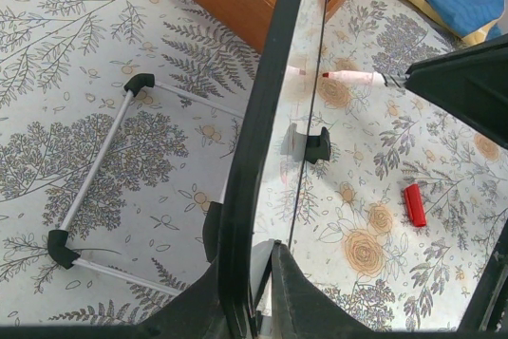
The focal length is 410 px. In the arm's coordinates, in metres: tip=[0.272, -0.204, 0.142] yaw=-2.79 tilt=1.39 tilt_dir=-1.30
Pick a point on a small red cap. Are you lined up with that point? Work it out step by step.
Small red cap: at (415, 207)
Where the gripper would land if lowered straight down: (176, 322)
Gap right in the image ≈ 0.211 m
Gap up in the image ≈ 0.121 m
Image right, in the arm's axes = (cos(yaw), sin(yaw)) = (cos(-2.79), sin(-2.79)) = (-0.939, -0.344)
Image up, in the arm's axes = (-sin(yaw), cos(yaw)) = (0.344, -0.939)
Move = gap right × image right + gap up × image up = 0.211 × (-0.939, -0.344) + 0.121 × (0.344, -0.939) = (-0.157, -0.186) m
New position = tip + move = (0.272, -0.204) + (-0.157, -0.186) = (0.115, -0.390) m
Length of the move = √((-0.157)² + (-0.186)²) = 0.243 m
Lined up (within 0.02 m)? 0.243 ≥ 0.02, so no
